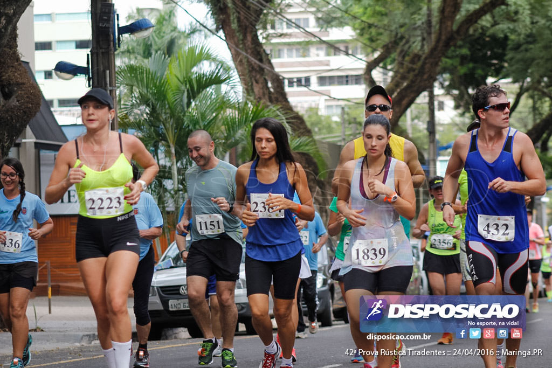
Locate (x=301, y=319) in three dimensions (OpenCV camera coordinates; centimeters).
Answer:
(34, 184, 1155)

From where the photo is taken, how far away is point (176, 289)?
1197 centimetres

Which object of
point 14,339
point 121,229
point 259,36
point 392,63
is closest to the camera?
point 121,229

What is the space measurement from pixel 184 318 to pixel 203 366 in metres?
4.27

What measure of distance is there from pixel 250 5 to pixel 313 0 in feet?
13.1

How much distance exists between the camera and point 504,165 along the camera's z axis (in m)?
6.12

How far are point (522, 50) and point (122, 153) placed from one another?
69.8 feet

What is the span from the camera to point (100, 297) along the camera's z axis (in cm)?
587

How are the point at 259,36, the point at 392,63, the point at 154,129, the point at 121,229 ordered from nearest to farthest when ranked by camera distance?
the point at 121,229
the point at 154,129
the point at 259,36
the point at 392,63

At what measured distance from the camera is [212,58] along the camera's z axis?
17719 mm

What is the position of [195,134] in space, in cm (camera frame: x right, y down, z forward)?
(-75, -46, 797)

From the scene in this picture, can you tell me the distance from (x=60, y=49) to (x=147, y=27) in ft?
207

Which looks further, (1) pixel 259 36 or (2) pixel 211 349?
(1) pixel 259 36

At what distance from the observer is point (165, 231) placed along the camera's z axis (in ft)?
57.2

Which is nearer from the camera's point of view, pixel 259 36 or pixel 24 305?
pixel 24 305

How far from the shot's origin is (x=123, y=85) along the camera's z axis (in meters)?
16.6

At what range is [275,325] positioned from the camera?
1398 cm

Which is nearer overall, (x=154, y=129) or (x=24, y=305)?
(x=24, y=305)

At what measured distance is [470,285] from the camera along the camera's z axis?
7223 millimetres

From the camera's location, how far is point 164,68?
1917cm

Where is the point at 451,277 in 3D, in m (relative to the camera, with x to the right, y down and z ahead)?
(2.05, 1.09, 9.94)

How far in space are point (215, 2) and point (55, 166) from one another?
14.7m

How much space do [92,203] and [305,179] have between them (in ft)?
5.59
